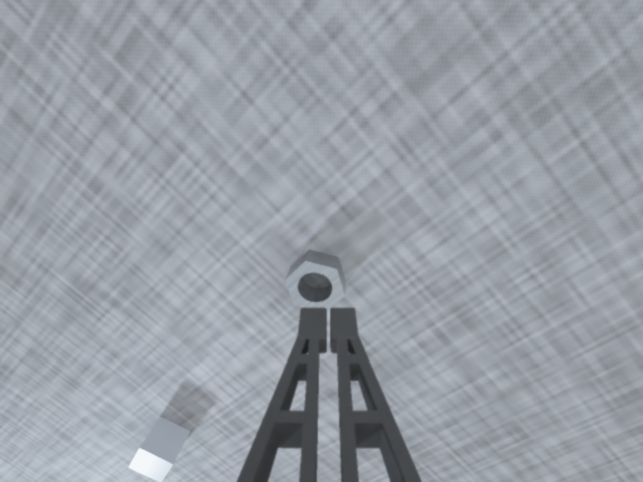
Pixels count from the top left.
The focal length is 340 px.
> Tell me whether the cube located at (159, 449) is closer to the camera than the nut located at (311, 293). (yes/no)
No
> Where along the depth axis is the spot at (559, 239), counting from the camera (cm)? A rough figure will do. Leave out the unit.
15
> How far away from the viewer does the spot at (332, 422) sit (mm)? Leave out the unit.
215
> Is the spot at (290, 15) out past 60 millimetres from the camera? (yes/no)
Yes
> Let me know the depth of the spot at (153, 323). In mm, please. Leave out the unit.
200
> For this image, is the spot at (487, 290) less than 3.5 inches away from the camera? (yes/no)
No
